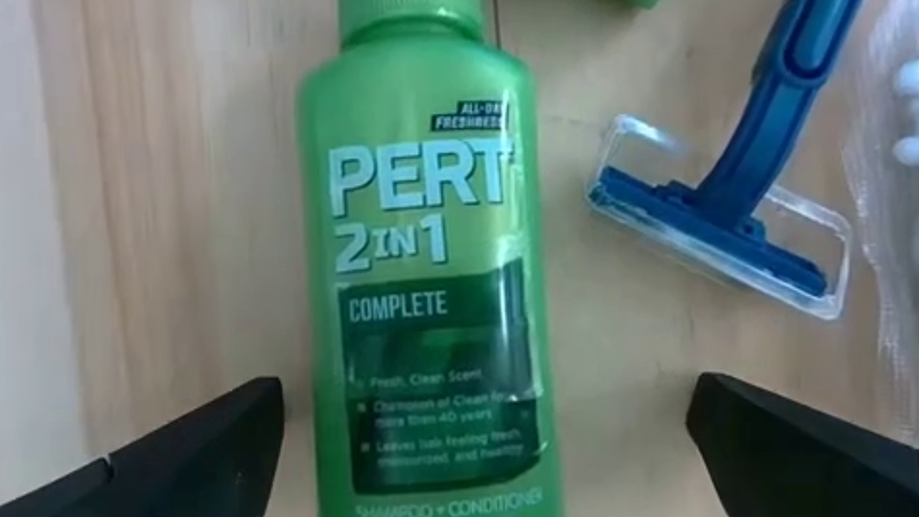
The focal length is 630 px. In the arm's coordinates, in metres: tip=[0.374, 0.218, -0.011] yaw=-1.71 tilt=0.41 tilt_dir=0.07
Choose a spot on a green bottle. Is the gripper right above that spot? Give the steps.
Green bottle: pixel (438, 467)
Spot straight below the gripper: (507, 414)
Error right in the image ≈ -0.009 m
Error up in the image ≈ -0.002 m
Image right, in the arm's axes = (cos(yaw), sin(yaw)) = (cos(-1.71), sin(-1.71)) = (-0.139, -0.990)
Image up, in the arm's axes = (-sin(yaw), cos(yaw)) = (0.990, -0.139)
Move = error right · image right + error up · image up = -0.009 · (-0.139, -0.990) + (-0.002) · (0.990, -0.139) = (-0.001, 0.009) m
Goal = tip + move = (0.374, 0.218) + (-0.001, 0.009) = (0.373, 0.227) m
Distance to move = √((-0.001)² + 0.009²) = 0.009 m
Lined up (within 0.02 m)? 0.009 < 0.02, so yes
